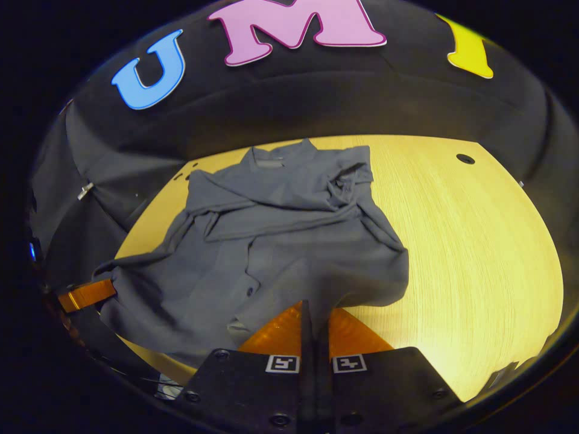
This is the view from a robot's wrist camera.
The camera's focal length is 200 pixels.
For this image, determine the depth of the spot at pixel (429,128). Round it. Around 40 cm
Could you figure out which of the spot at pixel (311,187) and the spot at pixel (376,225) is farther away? The spot at pixel (311,187)
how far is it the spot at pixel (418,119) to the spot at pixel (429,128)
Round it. Around 5 cm
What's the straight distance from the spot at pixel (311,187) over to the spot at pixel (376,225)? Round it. Around 13 cm
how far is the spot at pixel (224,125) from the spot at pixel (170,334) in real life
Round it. Around 63 cm
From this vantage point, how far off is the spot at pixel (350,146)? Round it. Around 49 cm
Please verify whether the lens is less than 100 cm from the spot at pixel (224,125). Yes
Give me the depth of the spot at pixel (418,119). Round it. Around 38 cm
